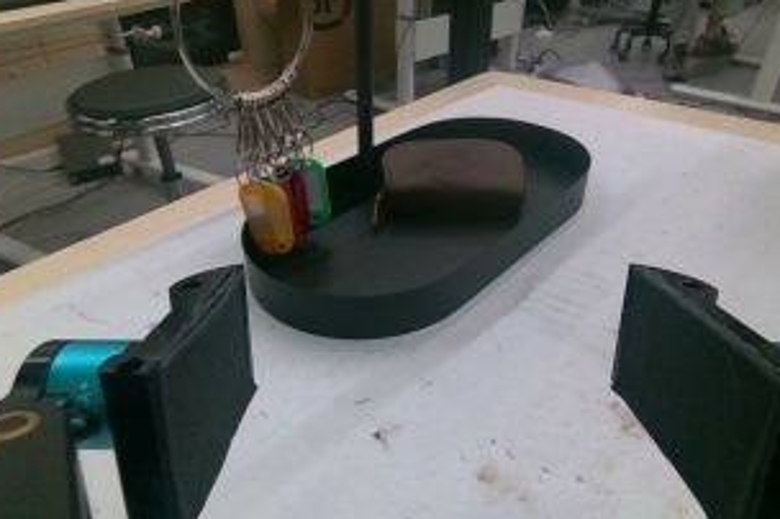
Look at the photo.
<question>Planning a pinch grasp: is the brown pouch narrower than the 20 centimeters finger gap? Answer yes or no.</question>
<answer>Yes.</answer>
